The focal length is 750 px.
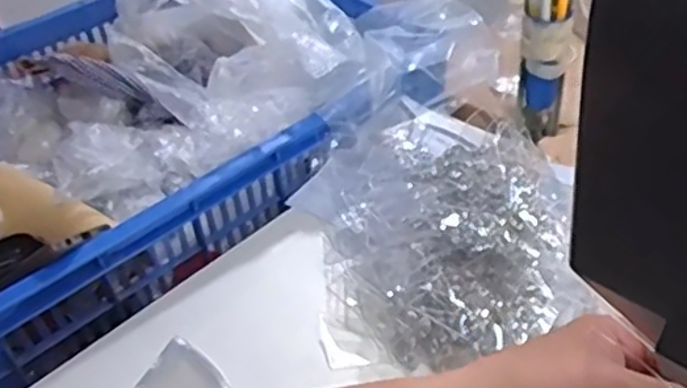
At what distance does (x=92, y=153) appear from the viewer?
739 mm

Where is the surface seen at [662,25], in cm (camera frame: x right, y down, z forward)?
(7.4, -3.9, 17.5)

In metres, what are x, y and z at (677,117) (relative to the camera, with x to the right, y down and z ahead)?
(0.085, -0.019, 0.190)

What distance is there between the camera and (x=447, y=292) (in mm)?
545

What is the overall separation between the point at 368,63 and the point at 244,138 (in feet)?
0.509

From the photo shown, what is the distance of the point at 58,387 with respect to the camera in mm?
593

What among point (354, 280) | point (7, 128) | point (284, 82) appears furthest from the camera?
point (7, 128)

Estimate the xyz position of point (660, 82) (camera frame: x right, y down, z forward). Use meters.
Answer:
(0.078, -0.027, 0.185)

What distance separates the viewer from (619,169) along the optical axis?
0.202m

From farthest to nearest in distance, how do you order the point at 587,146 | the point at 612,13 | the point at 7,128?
the point at 7,128 > the point at 587,146 > the point at 612,13

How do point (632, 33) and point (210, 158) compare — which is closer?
point (632, 33)

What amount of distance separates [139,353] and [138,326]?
0.022m

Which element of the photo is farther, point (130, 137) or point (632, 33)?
point (130, 137)

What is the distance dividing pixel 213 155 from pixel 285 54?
122 mm

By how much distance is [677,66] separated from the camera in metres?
0.182

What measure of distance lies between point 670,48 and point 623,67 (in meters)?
0.011

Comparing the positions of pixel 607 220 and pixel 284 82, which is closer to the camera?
pixel 607 220

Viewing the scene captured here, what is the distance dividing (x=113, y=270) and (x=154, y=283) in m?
0.046

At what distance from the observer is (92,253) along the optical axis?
2.016 feet

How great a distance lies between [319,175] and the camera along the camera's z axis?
2.504ft

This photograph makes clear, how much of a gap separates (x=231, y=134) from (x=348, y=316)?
0.200m

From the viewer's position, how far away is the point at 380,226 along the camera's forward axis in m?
0.636

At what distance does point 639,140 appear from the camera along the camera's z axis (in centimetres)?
19.6
